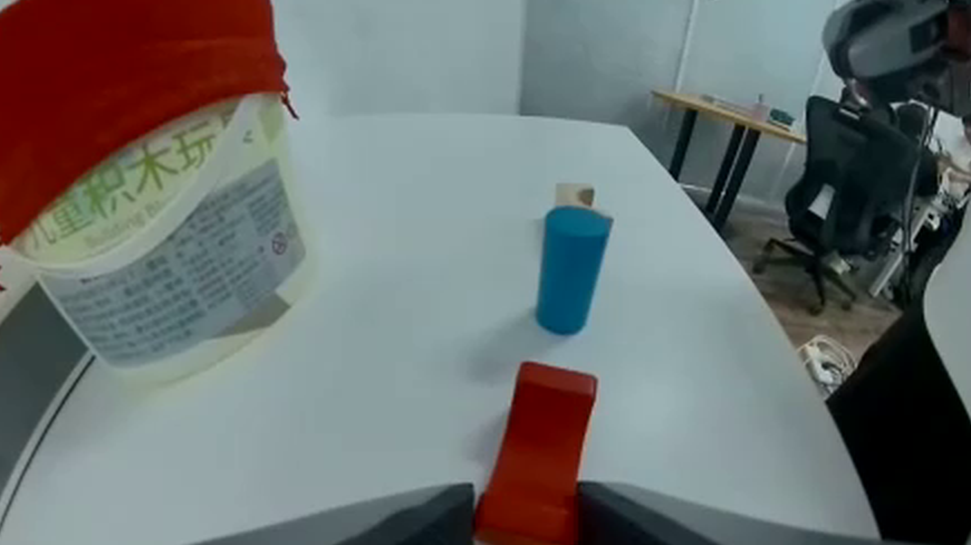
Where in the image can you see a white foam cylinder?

not in frame

The blue cylinder less wide than 1 centimetre?

no

What's the camera's distance to the red block (cm)?

12

